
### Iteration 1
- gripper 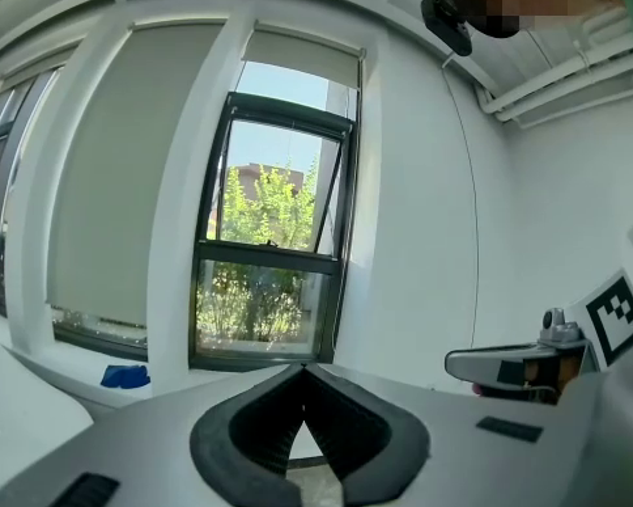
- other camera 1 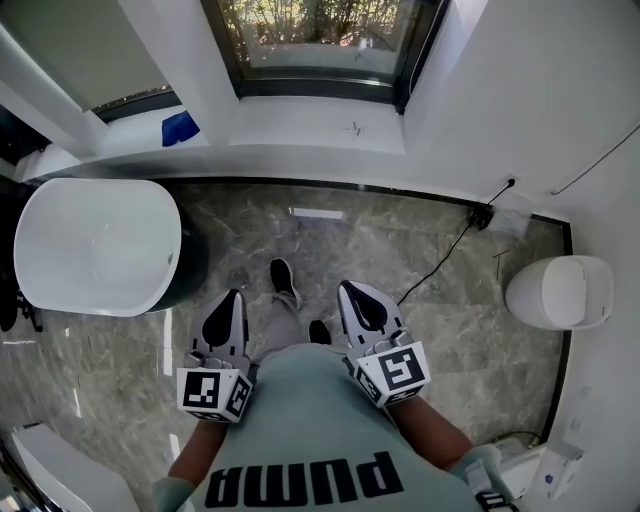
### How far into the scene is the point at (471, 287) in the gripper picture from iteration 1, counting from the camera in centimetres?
103.4

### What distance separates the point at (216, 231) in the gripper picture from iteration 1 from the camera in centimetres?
98.9


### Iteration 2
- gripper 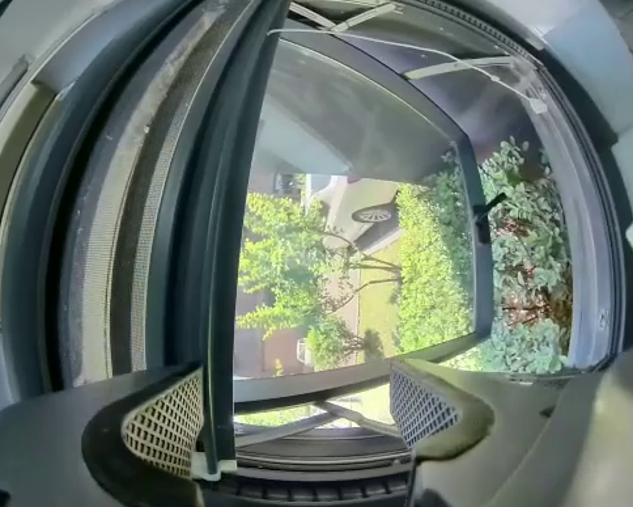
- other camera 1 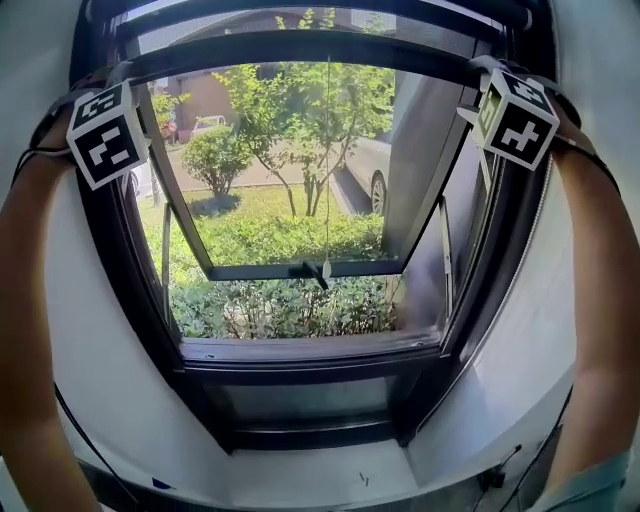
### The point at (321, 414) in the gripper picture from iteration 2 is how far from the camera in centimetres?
17.5

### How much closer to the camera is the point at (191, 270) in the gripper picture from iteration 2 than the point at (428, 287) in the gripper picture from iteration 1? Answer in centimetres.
82.0

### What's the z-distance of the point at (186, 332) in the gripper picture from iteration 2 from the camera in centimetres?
8.8

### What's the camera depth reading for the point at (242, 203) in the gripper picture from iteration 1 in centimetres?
104.0

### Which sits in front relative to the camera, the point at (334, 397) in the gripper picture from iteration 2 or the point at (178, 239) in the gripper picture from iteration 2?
point at (178, 239) in the gripper picture from iteration 2

